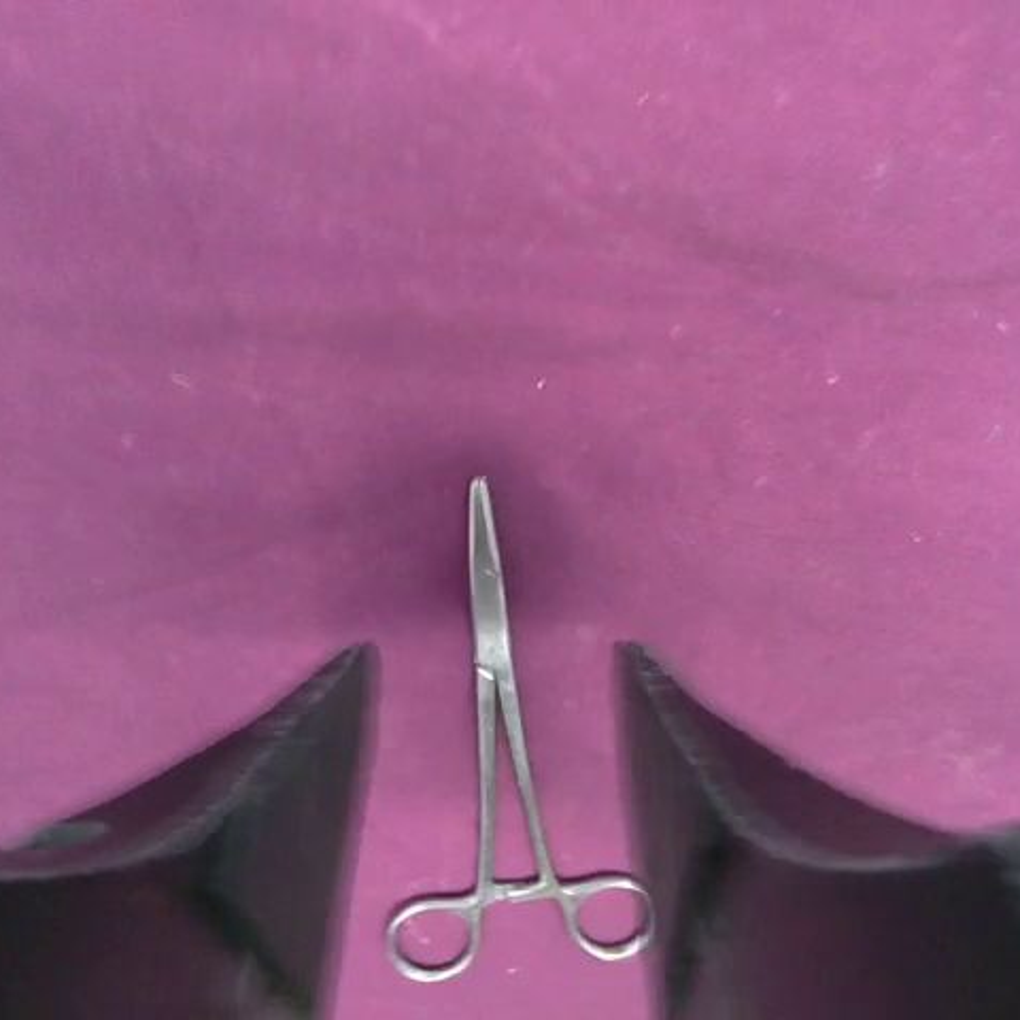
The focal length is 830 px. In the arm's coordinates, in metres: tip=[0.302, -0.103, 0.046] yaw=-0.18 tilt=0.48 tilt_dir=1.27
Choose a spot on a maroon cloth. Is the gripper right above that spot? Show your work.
Maroon cloth: at (800, 309)
Going straight down, the gripper lands at: (493, 574)
Offset right in the picture ~ 0.062 m
Offset up in the picture ~ 0.056 m
Picture right, in the arm's axes = (cos(yaw), sin(yaw)) = (cos(-0.18), sin(-0.18)) = (0.984, -0.179)
Picture up, in the arm's axes = (-sin(yaw), cos(yaw)) = (0.179, 0.984)
Move = offset right * picture right + offset up * picture up = 0.062 * (0.984, -0.179) + 0.056 * (0.179, 0.984) = (0.071, 0.044) m
Goal = tip + move = (0.302, -0.103) + (0.071, 0.044) = (0.373, -0.059) m
Distance to move = sqrt(0.071**2 + 0.044**2) = 0.084 m
Lined up (within 0.02 m)? 0.084 >= 0.02, so no
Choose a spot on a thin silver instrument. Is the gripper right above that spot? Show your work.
Thin silver instrument: at (494, 664)
Going straight down, the gripper lands at: (493, 574)
Offset right in the picture ~ 0.000 m
Offset up in the picture ~ -0.023 m
Picture right, in the arm's axes = (cos(yaw), sin(yaw)) = (cos(-0.18), sin(-0.18)) = (0.984, -0.179)
Picture up, in the arm's axes = (-sin(yaw), cos(yaw)) = (0.179, 0.984)
Move = offset right * picture right + offset up * picture up = 0.000 * (0.984, -0.179) + (-0.023) * (0.179, 0.984) = (-0.004, -0.023) m
Goal = tip + move = (0.302, -0.103) + (-0.004, -0.023) = (0.298, -0.126) m
Distance to move = sqrt((-0.004)**2 + (-0.023)**2) = 0.023 m
Lined up (within 0.02 m)? 0.023 >= 0.02, so no
